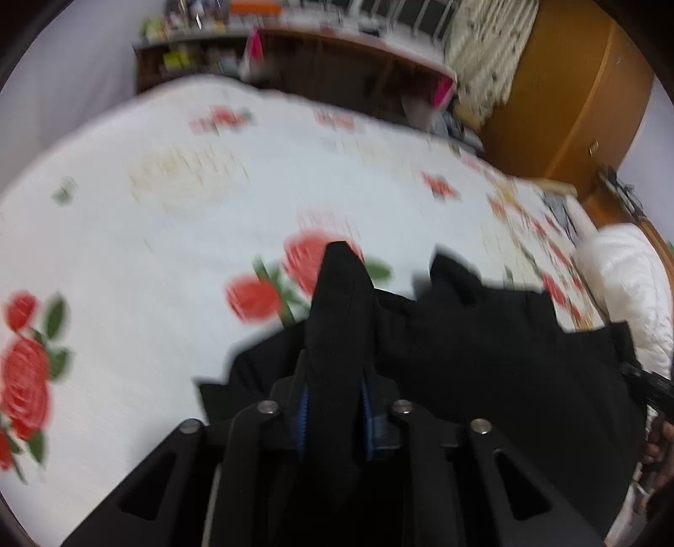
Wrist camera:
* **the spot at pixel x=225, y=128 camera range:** 40.9 centimeters.
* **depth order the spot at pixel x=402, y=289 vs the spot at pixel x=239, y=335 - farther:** The spot at pixel x=402, y=289.
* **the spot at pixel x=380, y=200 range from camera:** 37.7 centimeters.
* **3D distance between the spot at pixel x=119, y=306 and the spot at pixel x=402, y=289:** 27.7 centimeters.
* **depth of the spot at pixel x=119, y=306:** 16.3 centimeters.
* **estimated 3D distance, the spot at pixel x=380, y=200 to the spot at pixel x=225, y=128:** 33.9 centimeters.
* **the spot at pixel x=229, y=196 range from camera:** 28.6 centimeters.
